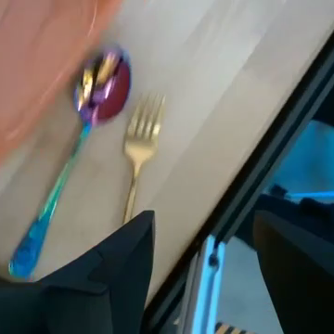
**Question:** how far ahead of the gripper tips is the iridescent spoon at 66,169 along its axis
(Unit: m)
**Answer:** 0.107 metres

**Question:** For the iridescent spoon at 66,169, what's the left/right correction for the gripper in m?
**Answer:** 0.090 metres left

